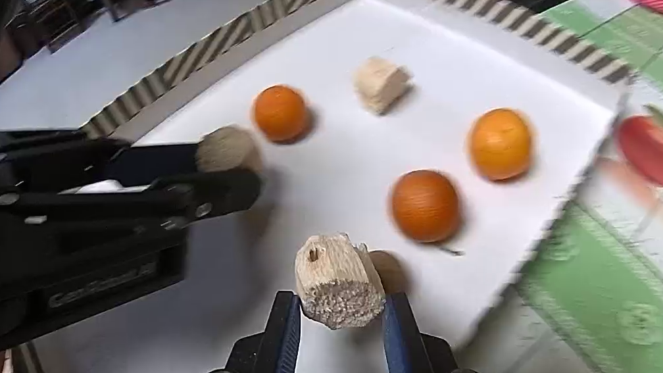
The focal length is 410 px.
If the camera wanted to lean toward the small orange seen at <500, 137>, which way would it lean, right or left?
Right.
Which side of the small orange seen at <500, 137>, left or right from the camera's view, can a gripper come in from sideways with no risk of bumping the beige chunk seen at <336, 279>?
Right.
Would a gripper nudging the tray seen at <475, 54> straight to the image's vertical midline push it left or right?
Left.
